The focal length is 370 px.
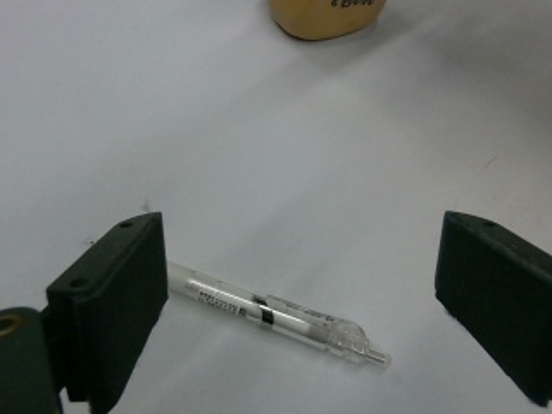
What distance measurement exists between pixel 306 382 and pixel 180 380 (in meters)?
0.054

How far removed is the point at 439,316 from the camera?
0.588 feet

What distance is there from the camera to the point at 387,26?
0.266 metres

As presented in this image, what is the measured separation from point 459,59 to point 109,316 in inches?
10.84

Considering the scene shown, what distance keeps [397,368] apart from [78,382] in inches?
5.58

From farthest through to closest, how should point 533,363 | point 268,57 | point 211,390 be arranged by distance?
point 268,57
point 211,390
point 533,363

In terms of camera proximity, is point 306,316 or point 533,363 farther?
point 306,316

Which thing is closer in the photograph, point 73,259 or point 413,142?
point 73,259

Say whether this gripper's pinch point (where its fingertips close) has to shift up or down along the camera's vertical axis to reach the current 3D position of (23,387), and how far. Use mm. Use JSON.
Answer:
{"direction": "down", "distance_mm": 18}

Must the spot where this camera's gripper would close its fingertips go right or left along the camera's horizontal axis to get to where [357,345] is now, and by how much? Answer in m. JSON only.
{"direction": "right", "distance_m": 0.028}

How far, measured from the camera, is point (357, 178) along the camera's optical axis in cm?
20.9

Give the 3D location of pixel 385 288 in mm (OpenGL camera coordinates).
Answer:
(53, -40, -183)

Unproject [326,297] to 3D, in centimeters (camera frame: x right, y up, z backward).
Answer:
(2.4, -4.3, -17.9)

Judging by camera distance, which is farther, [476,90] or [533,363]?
[476,90]

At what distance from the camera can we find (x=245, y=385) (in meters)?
0.159

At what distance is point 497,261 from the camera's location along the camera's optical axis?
3.12 inches

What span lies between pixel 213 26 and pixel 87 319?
23.6 centimetres

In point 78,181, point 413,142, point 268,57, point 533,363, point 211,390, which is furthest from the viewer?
point 268,57

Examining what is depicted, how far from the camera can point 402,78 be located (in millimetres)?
245

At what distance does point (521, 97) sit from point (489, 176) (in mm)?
74

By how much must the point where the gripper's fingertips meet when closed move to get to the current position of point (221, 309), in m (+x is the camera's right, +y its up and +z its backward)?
(-0.034, -0.041, -0.059)

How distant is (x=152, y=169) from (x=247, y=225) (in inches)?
2.38

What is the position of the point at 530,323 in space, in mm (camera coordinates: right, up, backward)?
(49, -23, -72)

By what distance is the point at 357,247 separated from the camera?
0.191m

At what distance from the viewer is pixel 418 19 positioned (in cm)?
27.2

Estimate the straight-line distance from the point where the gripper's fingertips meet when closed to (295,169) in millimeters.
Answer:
99

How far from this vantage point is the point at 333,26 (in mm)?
240
